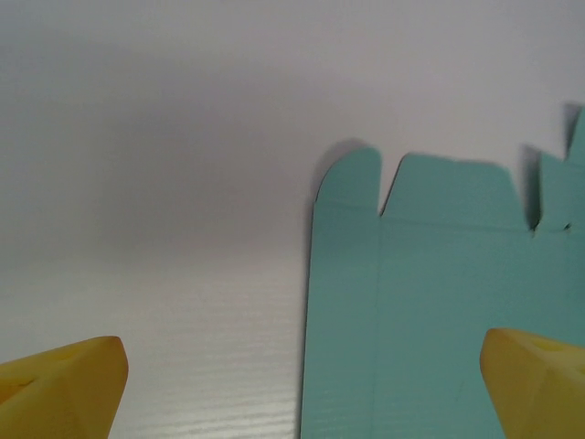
Let me know whether pixel (396, 421) is farther from the camera than 4.1 in. Write 1 for yes and 0 for no.
1
Determine the additional camera distance of pixel (153, 58) over pixel (545, 346). Report lengths in inches. Number only.
3.5
distance camera pixel (198, 347)
Report lengths in inches. Number only.
6.4
Can you tell how far pixel (103, 307) is from the camera? Report lengths in inches. Number only.
6.0
Camera distance of pixel (33, 219)? Report lengths in inches. Number only.
5.8
Compute the depth of pixel (491, 133) in camera coordinates. Report lengths in inches. Number only.
9.1
